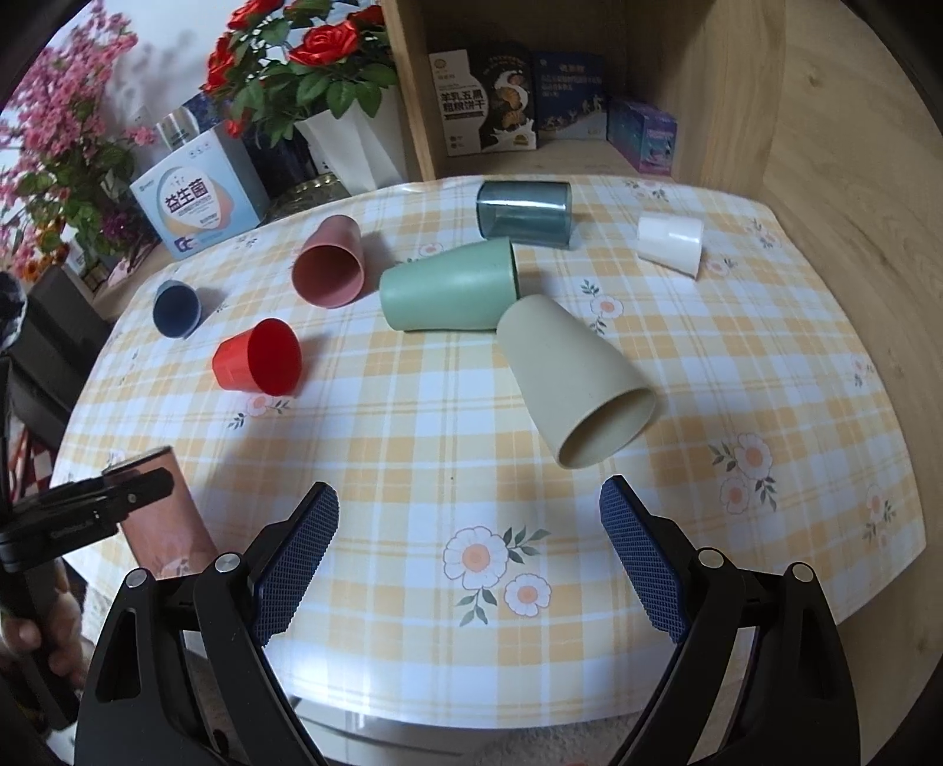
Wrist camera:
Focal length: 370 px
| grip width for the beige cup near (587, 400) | 6.2 cm |
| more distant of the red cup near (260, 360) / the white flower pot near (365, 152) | The white flower pot |
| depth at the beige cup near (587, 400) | 17.2 cm |
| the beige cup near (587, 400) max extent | 11.6 cm |
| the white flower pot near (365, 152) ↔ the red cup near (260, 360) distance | 33.8 cm |
